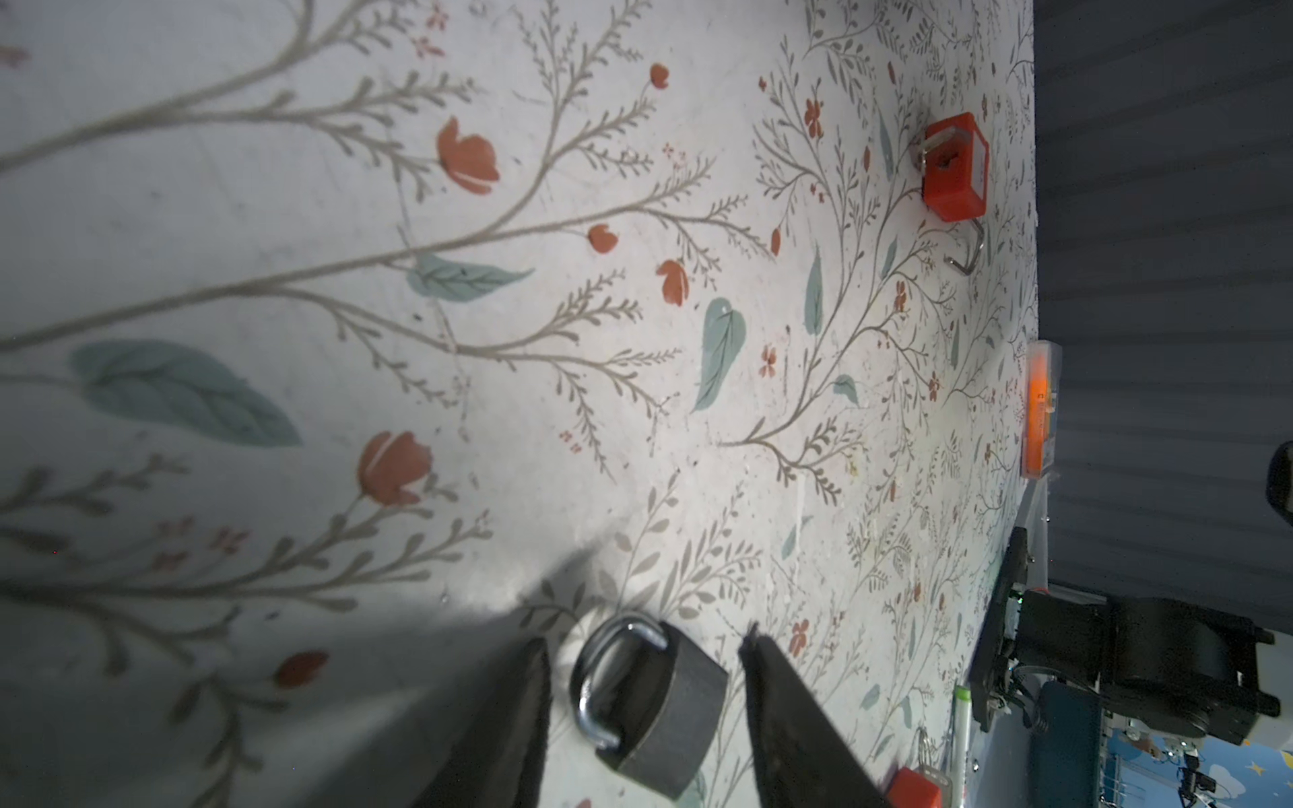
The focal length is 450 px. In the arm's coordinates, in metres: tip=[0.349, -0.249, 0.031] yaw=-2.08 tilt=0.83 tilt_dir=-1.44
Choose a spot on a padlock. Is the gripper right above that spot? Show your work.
Padlock: at (665, 705)
Spot straight below the gripper: (598, 639)
Error right in the image ≈ 0.013 m
Error up in the image ≈ -0.016 m
Image right, in the arm's axes = (cos(yaw), sin(yaw)) = (cos(-2.08), sin(-2.08)) = (-0.487, -0.873)
Image up, in the arm's axes = (-sin(yaw), cos(yaw)) = (0.873, -0.487)
Move = error right × image right + error up × image up = 0.013 × (-0.487, -0.873) + (-0.016) × (0.873, -0.487) = (-0.020, -0.004) m
Target = tip + move = (0.349, -0.249) + (-0.020, -0.004) = (0.329, -0.253) m
Length of the move = √((-0.020)² + (-0.004)²) = 0.02040 m
Lined up (within 0.02 m)? 0.02040 ≥ 0.02, so no
